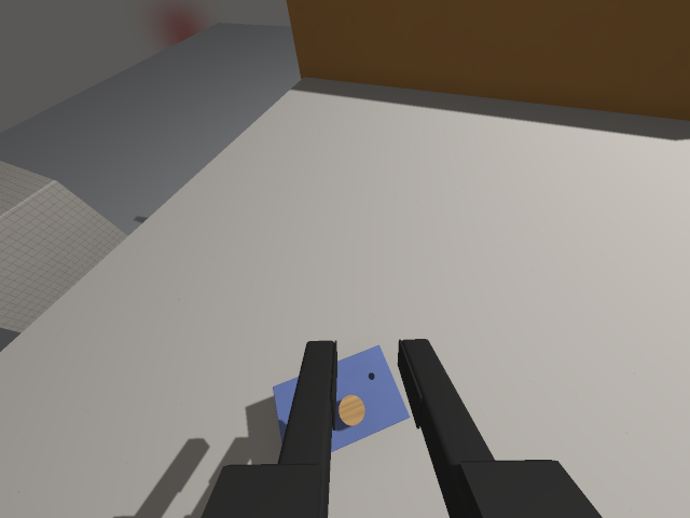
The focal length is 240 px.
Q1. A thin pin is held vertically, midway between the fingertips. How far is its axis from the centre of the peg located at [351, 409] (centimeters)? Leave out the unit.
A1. 2.5

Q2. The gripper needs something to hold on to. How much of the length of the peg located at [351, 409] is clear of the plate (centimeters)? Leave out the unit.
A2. 1.5

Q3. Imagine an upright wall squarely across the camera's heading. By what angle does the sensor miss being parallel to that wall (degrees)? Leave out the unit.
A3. 57

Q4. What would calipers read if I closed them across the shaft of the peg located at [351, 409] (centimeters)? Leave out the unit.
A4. 2.1

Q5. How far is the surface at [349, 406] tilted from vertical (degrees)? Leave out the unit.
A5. 90

